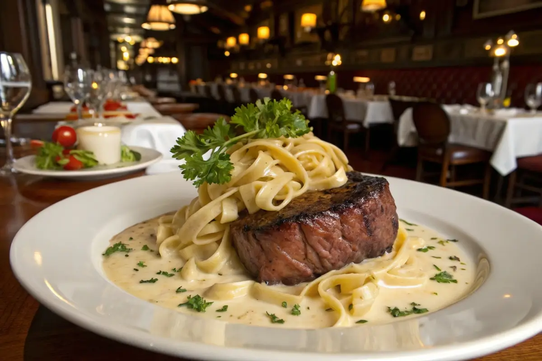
[request] Which of the grilled steak and the parsley sprig garnish near 226,138 is the camera farther from?
[reply] the parsley sprig garnish
[request] I'd like to know the distance between the spot at 355,303 and the parsley sprig garnish near 226,138. Measure in cm. Don't use digits.
[reply] fourteen centimetres
[request] Determine the distance from the spot at 212,167 to the grilled steak near 317,231. Measure in cm. Don't use digits.
[reply] seven centimetres
[request] Find the real distance, not the image one, between the spot at 256,109 and the spot at 288,267. Measure in cm. Don't use digits.
[reply] eleven centimetres
[request] Under 20 centimetres from the camera, the spot at 256,109?
[reply] no
[request] Work out how far the spot at 355,303 is from the camera's viewpoint. Measure in cm. Don't use digits.
[reply] twenty-eight centimetres
[request] Compute the depth of the spot at 212,167 in camera coordinates. Measure in cm. Don't use digits.
[reply] thirty-three centimetres
